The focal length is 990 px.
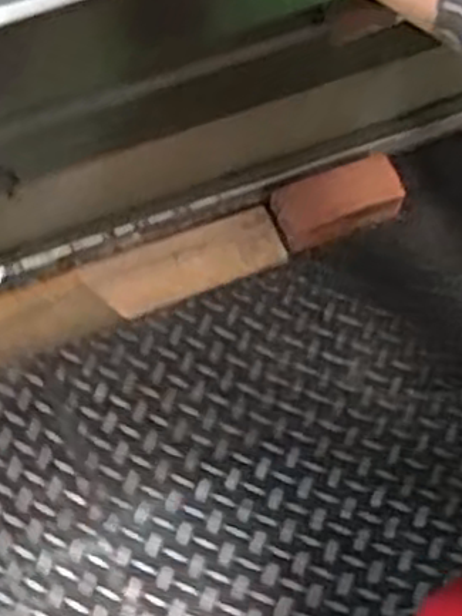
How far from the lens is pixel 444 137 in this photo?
55.36 inches

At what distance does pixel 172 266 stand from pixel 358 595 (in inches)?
19.05

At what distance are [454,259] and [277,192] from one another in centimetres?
26.6

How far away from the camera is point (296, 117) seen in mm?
1376

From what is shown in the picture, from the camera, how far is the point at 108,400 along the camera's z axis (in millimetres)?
1301

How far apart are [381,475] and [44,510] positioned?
0.433 m

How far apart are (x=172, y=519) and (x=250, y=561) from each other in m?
0.109

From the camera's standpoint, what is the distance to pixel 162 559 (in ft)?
4.073

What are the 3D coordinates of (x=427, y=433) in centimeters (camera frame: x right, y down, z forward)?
(25.5, 16.3, 133.2)

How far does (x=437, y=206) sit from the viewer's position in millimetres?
1416

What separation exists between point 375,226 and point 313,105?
18.7cm

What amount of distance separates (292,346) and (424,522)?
28.0 centimetres

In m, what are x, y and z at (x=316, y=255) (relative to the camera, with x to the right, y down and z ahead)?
(0.116, -0.073, 1.385)

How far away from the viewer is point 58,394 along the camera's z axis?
1297mm

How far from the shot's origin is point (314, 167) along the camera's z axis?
4.629 ft

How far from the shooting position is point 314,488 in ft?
4.229

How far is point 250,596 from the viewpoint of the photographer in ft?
4.066

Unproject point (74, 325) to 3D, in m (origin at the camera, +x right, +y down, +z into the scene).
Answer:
(-0.210, 0.023, 1.320)
